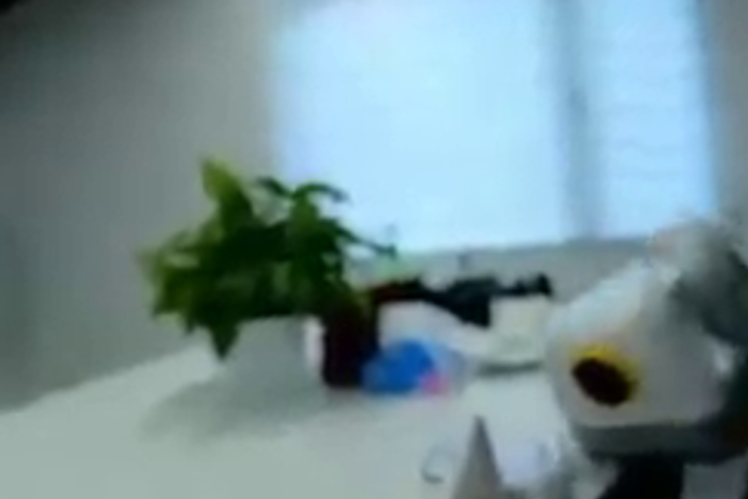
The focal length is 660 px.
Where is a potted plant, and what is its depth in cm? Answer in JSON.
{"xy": [260, 269], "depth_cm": 89.1}
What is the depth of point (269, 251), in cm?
97.0
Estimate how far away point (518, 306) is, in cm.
128.7
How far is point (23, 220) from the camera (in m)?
2.379
